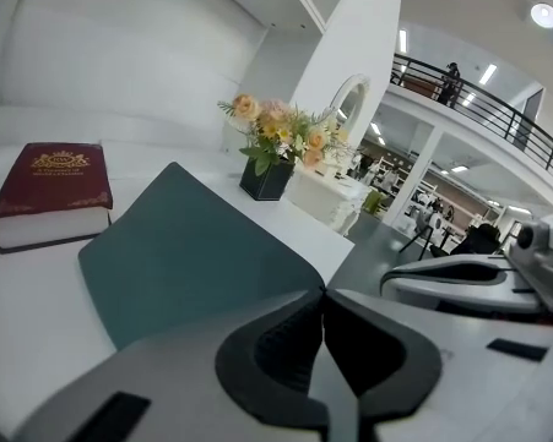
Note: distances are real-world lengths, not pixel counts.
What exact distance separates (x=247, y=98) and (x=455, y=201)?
5.603 metres

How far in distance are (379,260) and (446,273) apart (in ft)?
8.095

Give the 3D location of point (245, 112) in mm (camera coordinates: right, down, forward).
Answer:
(-54, -169, 266)

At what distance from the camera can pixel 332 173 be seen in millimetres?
1206

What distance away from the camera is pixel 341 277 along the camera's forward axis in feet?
5.607

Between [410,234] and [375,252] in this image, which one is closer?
[375,252]

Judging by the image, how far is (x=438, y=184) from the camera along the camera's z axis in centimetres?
357.3

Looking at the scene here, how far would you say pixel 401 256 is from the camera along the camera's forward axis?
2.491 m

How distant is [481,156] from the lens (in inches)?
87.82

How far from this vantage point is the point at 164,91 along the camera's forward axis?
0.440m

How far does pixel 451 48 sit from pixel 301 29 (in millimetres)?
5358

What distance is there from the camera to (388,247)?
2.608 metres

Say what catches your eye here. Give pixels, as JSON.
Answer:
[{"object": "open teal-covered paper notebook", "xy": [186, 252]}]

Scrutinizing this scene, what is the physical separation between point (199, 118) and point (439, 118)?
13.992ft

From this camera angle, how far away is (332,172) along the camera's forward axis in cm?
120.1

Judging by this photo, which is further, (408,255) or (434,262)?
(408,255)

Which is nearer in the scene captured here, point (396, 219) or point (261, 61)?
point (261, 61)

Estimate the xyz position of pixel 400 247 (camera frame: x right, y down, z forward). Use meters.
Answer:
(2.115, 0.528, 2.756)
